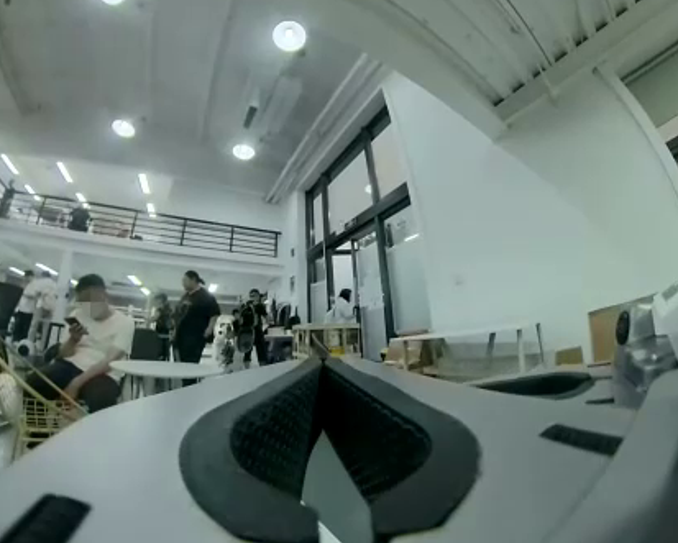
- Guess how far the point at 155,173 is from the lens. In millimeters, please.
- 4760 millimeters.
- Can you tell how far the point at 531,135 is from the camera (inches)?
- The depth is 65.1 inches.
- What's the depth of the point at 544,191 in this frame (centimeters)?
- It's 163.5 centimeters away.
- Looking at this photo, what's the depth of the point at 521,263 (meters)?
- 1.832 meters or so.
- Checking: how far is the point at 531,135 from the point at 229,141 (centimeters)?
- I get 576.0 centimeters.
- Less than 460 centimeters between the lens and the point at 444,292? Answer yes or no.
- yes
